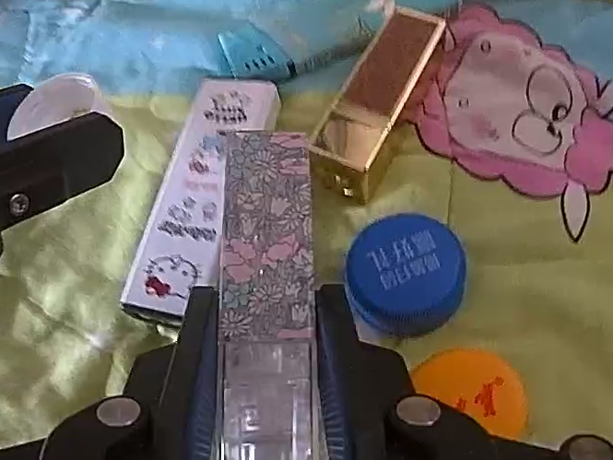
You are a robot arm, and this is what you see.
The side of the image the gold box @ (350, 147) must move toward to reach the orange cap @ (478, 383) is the right.
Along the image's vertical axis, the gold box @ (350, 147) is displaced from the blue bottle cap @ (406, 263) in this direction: up.
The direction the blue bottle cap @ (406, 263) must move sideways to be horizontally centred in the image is left.
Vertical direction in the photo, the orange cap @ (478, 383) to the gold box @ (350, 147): up.
